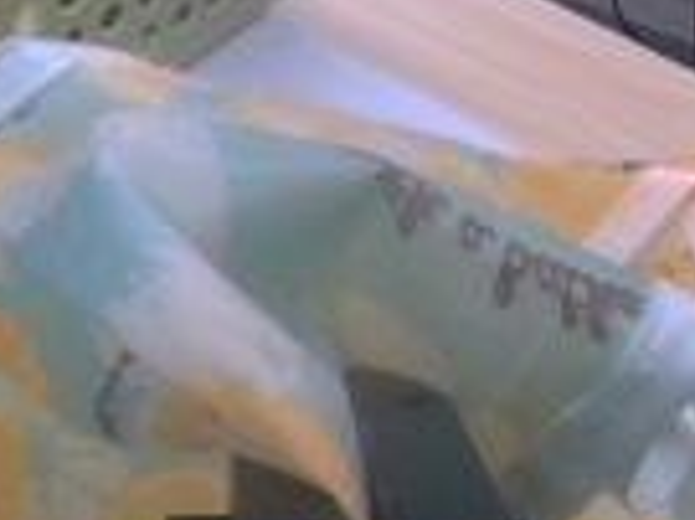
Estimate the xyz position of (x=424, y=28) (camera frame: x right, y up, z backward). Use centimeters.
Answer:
(2.6, 8.0, -41.2)

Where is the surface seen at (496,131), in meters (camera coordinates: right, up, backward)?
(0.047, 0.041, -0.380)

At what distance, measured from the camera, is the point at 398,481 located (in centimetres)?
8.6

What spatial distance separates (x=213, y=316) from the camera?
10.3 centimetres

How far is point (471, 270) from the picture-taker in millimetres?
122

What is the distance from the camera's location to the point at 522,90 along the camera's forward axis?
39.9 centimetres

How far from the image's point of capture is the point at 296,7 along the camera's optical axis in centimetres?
40.3

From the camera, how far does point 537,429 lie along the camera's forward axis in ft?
0.422

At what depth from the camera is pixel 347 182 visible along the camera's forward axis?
0.402 ft

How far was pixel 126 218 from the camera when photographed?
0.115 m

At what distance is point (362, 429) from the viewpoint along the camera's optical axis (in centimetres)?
9.7

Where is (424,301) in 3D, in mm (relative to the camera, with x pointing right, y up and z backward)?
(8, -5, -124)

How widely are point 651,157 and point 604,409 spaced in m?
0.273
